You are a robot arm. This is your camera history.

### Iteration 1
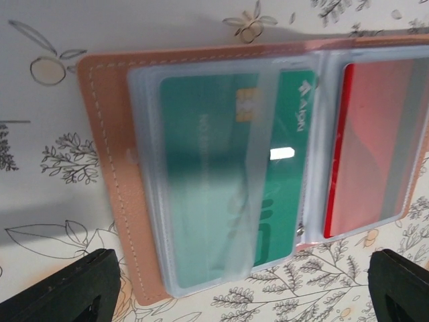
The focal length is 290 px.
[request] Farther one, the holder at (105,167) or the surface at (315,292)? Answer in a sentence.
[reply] The surface at (315,292) is farther.
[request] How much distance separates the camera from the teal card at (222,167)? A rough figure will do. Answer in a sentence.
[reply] I'd say 102 mm.
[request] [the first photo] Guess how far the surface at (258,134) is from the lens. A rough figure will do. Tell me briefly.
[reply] Depth: 101 mm.

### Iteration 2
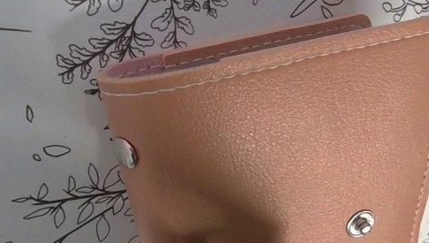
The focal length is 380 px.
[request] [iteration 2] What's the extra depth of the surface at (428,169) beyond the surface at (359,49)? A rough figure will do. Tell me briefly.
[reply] Just about 22 mm.
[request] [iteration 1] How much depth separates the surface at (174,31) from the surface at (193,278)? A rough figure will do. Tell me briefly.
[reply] About 27 mm further away.
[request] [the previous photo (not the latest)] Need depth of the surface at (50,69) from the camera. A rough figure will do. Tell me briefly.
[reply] Roughly 87 mm from the viewpoint.
